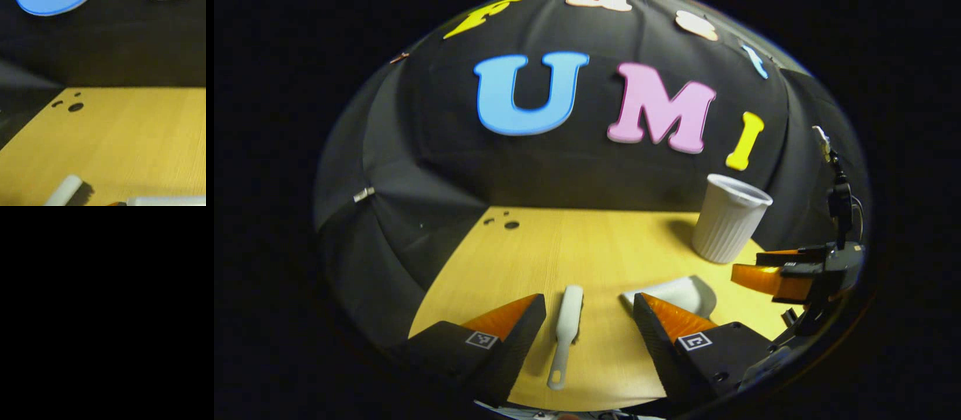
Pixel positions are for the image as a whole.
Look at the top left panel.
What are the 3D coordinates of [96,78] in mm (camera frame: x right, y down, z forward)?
(-21, -81, 683)

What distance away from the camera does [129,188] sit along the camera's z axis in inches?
14.77

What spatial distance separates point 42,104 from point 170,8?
1.835ft

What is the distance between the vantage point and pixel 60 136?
57.7 cm

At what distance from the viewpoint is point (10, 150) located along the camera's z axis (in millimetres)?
595

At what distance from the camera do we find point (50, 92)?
78.6 centimetres

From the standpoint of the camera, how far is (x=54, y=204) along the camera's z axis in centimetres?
33.7

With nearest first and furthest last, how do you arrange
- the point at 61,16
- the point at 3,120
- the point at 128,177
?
the point at 128,177, the point at 61,16, the point at 3,120

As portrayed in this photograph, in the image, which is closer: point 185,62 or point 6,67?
point 185,62

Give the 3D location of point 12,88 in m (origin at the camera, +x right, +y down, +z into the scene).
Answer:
(-0.331, -0.060, 0.768)

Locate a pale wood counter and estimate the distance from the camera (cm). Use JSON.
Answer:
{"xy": [180, 133], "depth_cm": 46.9}

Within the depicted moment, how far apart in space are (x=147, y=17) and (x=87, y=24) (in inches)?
6.19

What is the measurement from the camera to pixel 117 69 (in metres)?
0.629

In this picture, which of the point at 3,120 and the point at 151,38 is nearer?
the point at 151,38

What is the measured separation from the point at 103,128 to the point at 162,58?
24.8cm

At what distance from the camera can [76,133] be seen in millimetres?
573

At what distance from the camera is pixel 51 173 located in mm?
465

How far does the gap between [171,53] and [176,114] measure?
0.174 m
